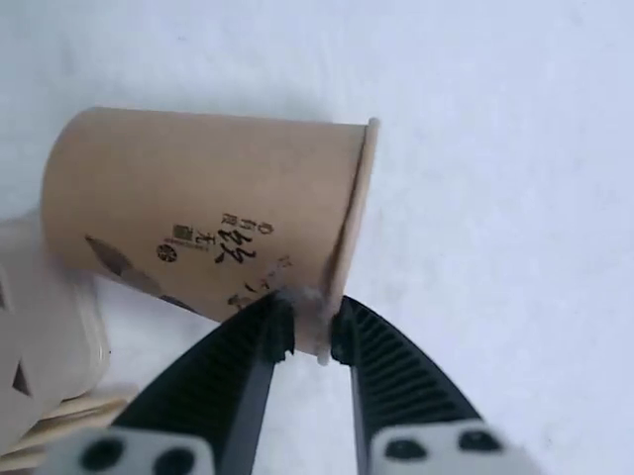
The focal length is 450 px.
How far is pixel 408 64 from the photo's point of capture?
0.534ft

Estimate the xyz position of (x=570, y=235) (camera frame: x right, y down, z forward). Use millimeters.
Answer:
(98, 2, 172)

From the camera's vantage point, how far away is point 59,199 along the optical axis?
13.1cm

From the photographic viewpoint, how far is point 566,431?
0.186 metres

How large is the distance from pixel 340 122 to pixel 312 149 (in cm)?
5.1

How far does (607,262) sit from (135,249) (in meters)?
0.171

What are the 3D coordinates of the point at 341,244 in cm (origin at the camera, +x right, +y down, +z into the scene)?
(0.7, 0.4, 11.3)

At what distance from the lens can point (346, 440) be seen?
186mm

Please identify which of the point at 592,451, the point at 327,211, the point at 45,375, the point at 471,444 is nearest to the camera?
the point at 471,444

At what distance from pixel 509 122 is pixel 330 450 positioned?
148mm

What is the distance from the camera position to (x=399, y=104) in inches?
6.48

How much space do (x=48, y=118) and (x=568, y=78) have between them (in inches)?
7.45

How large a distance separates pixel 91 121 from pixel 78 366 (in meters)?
0.090

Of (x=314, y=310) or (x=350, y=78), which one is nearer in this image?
(x=314, y=310)

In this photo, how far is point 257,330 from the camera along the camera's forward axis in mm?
109

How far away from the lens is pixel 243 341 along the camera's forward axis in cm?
10.5

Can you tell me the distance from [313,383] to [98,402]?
0.085m

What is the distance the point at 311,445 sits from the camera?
18.7 centimetres

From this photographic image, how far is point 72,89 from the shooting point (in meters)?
0.163

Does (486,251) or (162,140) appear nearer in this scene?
(162,140)

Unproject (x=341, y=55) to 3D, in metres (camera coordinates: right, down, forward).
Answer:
(0.011, -0.062, 0.162)

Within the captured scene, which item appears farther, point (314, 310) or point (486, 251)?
point (486, 251)

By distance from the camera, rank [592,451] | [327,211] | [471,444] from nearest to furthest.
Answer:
1. [471,444]
2. [327,211]
3. [592,451]
